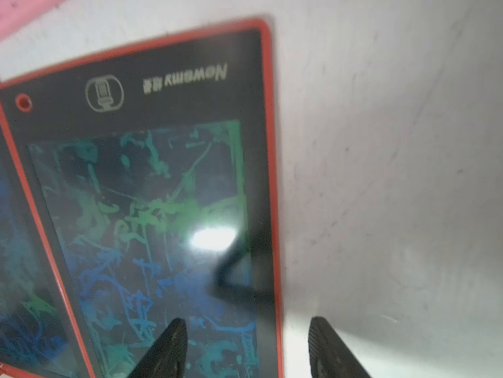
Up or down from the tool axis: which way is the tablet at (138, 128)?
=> up
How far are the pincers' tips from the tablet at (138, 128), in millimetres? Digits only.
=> 88
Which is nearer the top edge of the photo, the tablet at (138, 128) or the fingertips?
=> the tablet at (138, 128)
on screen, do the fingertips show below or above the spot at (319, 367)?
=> above
